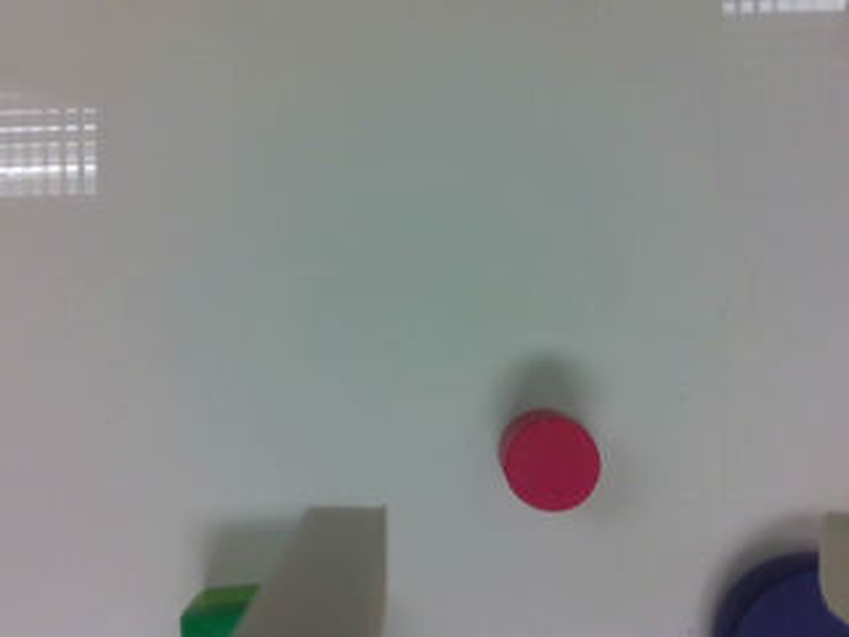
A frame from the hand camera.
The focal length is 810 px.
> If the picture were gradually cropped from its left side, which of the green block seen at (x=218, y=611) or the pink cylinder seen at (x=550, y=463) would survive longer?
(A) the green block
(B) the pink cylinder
(B)
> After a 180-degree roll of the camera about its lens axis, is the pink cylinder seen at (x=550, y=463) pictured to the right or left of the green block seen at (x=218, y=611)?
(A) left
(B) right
(A)
